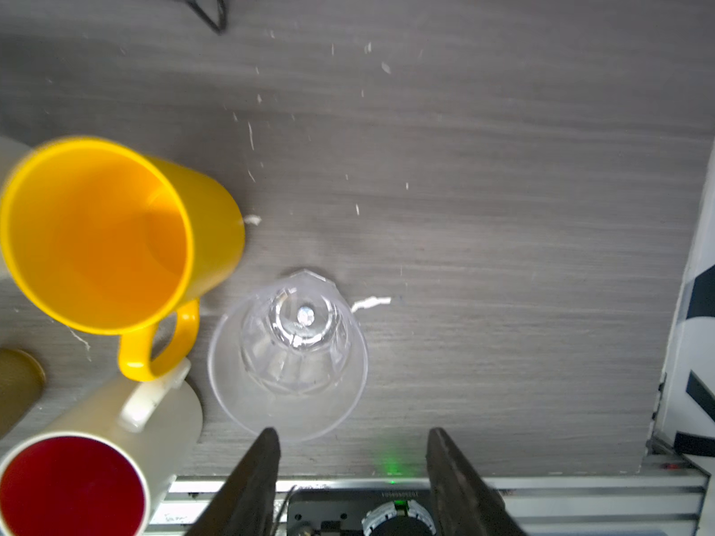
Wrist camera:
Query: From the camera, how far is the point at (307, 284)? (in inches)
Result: Approximately 9.5 in
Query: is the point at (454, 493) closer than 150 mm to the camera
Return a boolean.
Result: True
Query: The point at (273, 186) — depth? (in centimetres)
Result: Approximately 22.7 cm
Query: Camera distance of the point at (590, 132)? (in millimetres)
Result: Approximately 236 mm
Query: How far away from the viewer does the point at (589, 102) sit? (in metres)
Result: Approximately 0.232 m
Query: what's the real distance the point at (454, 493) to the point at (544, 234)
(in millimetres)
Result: Approximately 232 mm
